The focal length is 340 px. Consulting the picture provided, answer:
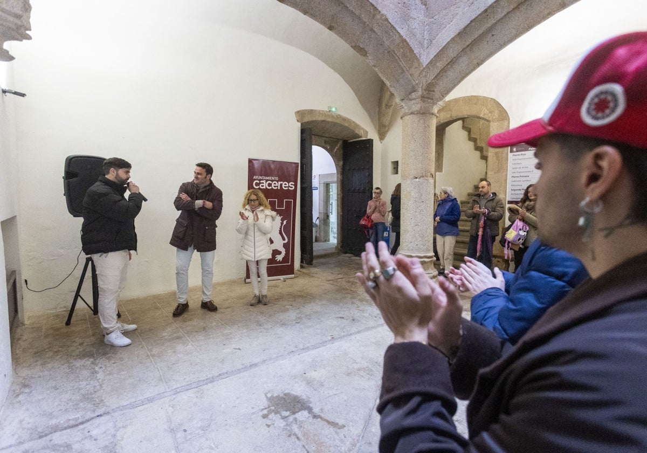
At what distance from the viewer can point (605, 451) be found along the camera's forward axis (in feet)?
1.24

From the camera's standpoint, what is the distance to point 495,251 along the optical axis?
5.27 metres

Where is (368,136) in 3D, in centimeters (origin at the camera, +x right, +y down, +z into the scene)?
(94, -188, 711)

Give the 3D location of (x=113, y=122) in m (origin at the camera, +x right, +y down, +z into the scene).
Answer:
(-2.55, -1.26, 4.14)

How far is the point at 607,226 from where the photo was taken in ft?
1.63

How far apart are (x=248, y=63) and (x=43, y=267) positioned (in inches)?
151

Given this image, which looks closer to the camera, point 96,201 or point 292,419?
point 292,419

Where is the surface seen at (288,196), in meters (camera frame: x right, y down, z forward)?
(-0.56, -0.49, 5.45)

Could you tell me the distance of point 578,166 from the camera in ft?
1.69

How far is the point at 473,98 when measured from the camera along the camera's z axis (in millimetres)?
5633

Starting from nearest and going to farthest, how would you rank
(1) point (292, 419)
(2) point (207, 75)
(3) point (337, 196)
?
(1) point (292, 419) → (2) point (207, 75) → (3) point (337, 196)

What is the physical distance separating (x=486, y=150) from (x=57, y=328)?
8.67 meters

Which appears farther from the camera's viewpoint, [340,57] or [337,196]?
[337,196]

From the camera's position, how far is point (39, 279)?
12.4ft

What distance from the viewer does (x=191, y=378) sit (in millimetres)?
2453

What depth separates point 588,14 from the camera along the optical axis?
4.36 m

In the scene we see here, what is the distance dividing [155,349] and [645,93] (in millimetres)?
3342

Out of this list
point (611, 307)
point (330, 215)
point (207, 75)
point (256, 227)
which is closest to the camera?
point (611, 307)

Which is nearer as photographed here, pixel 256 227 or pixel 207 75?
pixel 256 227

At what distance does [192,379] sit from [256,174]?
3366 mm

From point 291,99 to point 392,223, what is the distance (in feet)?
9.20

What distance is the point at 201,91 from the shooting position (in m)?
4.79

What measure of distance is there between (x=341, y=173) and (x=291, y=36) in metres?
3.15
